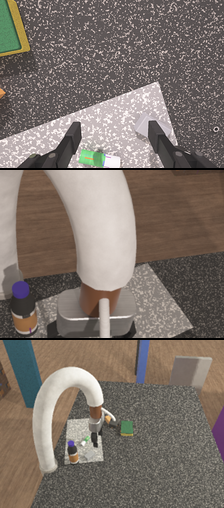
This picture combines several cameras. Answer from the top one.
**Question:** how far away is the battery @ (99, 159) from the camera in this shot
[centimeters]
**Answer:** Roughly 20 centimeters

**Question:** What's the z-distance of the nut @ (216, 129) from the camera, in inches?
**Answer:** Roughly 9 inches

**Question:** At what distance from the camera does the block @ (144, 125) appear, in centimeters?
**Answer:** Roughly 19 centimeters

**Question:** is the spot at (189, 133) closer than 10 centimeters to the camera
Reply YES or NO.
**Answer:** NO

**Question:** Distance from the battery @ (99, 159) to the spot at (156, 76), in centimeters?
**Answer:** Roughly 17 centimeters

